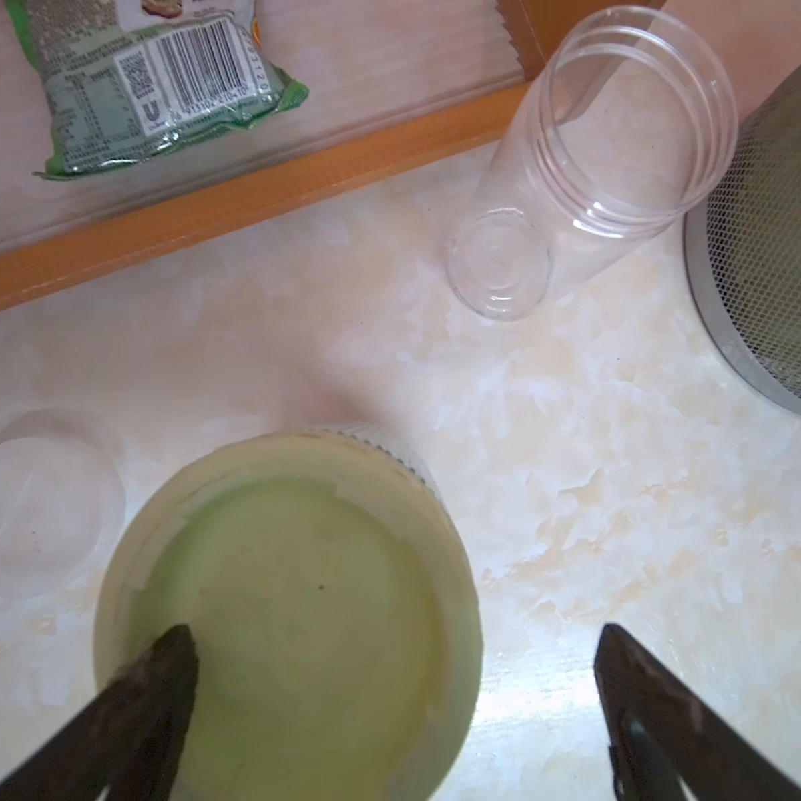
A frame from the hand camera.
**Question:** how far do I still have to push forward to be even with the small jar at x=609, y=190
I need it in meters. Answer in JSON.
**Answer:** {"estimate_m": 0.086}

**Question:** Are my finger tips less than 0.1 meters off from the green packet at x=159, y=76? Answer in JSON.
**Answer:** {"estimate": false}

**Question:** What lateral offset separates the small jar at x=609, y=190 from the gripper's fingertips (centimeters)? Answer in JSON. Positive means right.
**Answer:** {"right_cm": 6.5}

